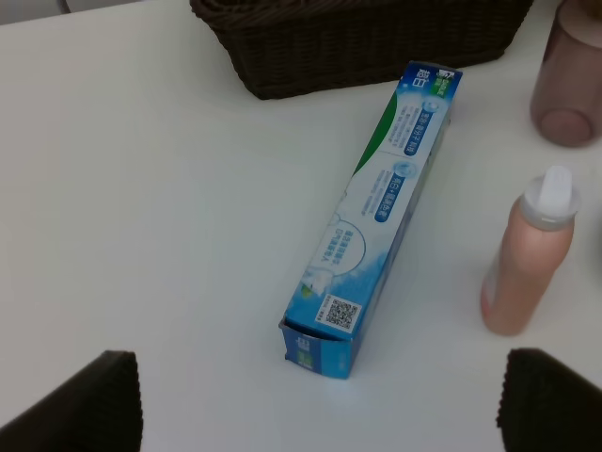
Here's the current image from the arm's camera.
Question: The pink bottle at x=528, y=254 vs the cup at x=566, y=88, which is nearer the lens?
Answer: pink bottle

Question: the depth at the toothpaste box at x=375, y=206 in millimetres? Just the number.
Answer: 356

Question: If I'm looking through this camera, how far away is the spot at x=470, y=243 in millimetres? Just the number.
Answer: 405

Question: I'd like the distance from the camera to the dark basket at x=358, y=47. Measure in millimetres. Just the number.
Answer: 464

